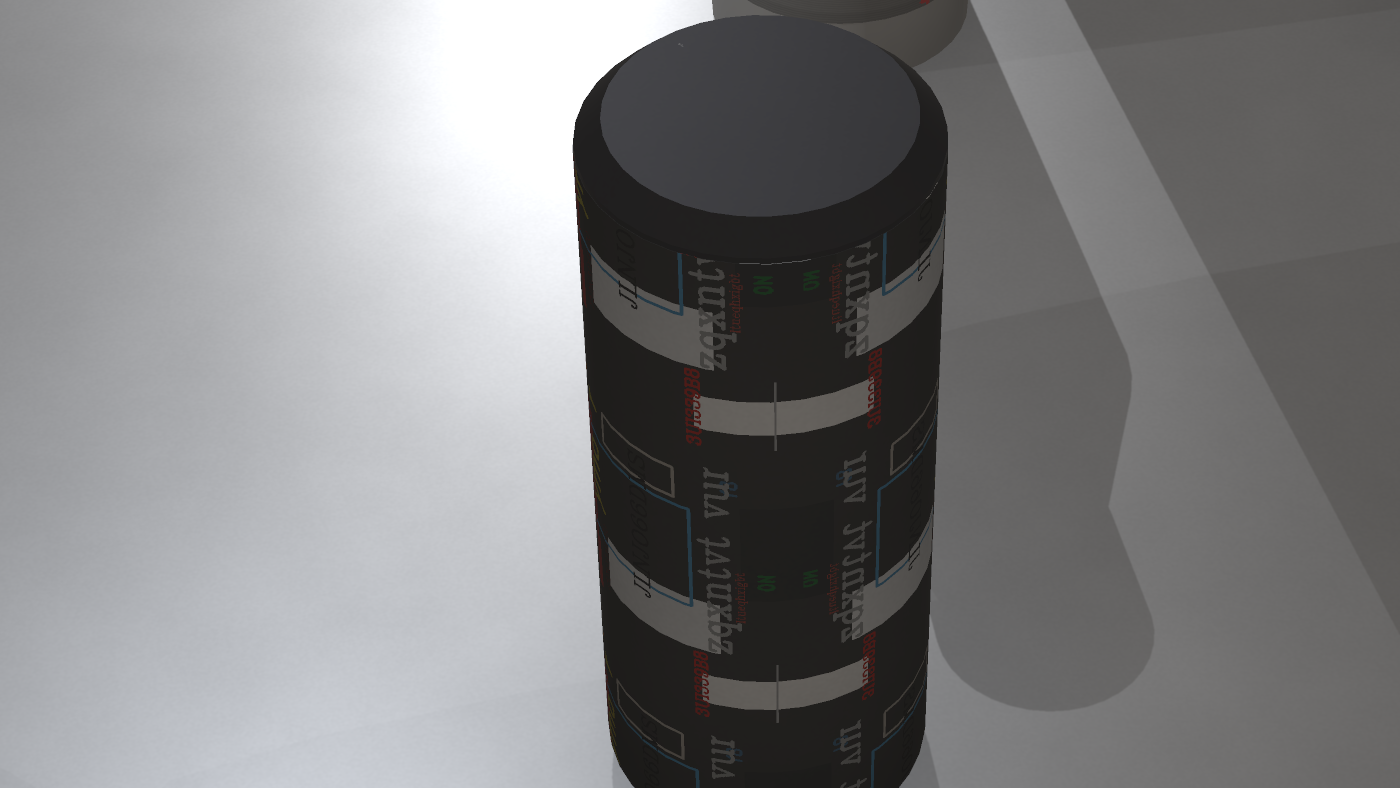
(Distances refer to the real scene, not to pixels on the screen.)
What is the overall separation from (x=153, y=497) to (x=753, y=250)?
7.48 inches

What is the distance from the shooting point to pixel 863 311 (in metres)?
0.456

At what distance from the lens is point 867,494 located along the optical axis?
1.583 ft

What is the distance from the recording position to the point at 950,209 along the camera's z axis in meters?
0.650

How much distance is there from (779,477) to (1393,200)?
0.222 meters

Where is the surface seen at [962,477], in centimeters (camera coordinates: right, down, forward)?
(4.8, 1.5, 59.6)

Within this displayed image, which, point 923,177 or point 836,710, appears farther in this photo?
point 836,710

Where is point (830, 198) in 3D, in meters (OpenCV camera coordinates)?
(0.018, -0.027, 0.447)

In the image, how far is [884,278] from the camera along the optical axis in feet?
1.492

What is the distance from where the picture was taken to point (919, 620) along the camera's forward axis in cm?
51.8

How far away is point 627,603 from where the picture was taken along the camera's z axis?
0.508 m

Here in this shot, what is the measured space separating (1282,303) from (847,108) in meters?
0.192

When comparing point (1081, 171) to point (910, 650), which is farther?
point (1081, 171)

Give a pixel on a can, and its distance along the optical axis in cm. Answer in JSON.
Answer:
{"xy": [763, 401], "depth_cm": 46.3}

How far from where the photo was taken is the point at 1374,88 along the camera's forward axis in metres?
0.675

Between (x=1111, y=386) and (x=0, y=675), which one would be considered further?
(x=1111, y=386)

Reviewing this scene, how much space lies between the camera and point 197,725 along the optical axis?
55.7 centimetres
